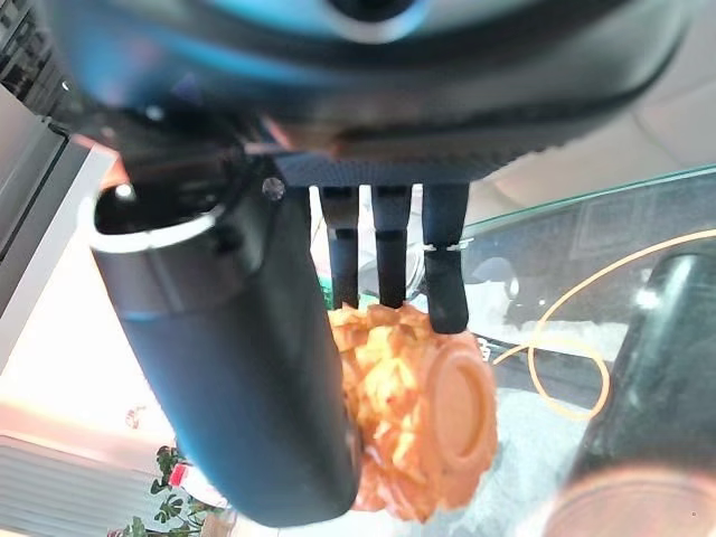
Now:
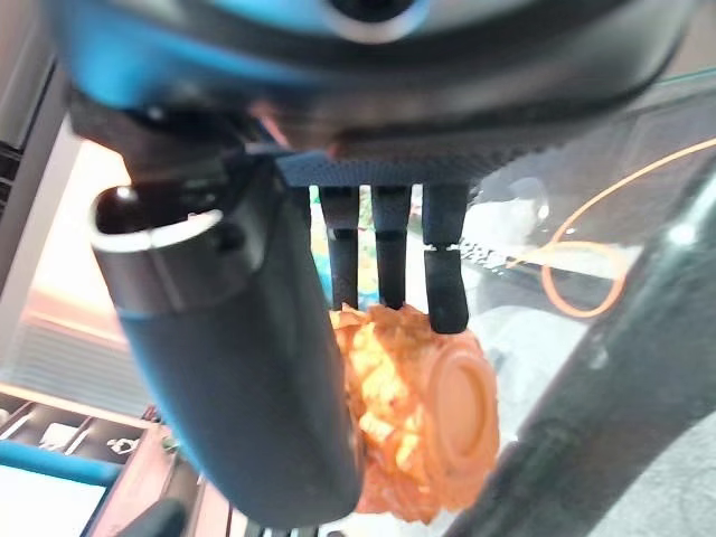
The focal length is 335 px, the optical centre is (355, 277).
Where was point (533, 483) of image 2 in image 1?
out of view
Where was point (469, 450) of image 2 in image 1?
moved
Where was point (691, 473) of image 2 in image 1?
out of view
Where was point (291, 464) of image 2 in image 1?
on the gripper
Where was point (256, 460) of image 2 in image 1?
on the gripper
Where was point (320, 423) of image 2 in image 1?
on the gripper
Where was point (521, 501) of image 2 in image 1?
out of view
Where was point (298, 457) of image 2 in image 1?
on the gripper
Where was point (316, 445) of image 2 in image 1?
on the gripper
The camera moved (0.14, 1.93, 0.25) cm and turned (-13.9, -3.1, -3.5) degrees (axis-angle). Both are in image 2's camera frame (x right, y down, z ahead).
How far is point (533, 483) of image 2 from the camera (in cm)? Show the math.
Same point in image 1: out of view, so can't triangulate
Estimated depth ≈ 19.9 cm
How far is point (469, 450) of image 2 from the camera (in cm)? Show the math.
Same point in image 1: it moved, so can't triangulate
Estimated depth ≈ 12.8 cm
